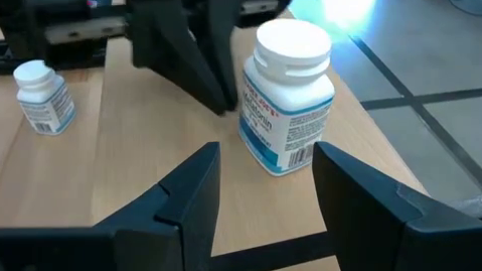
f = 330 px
In this image, the white bottle at [289, 90] sits on the gripper's right.
The white bottle at [289, 90] is at a depth of 16.3 cm.
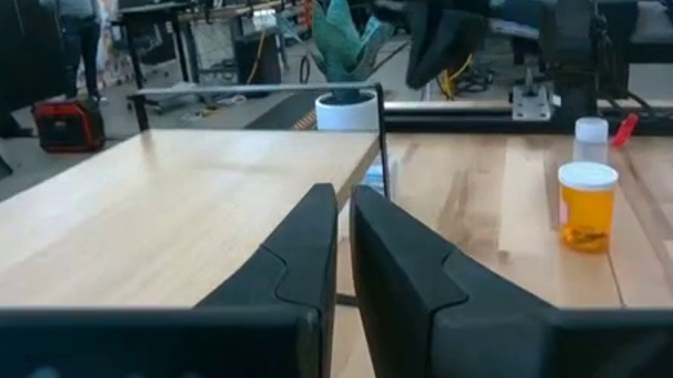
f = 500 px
In this image, the bottle at [592, 126] sits on the gripper's right.
The white cap at [586, 175] is at a depth of 36.1 cm.
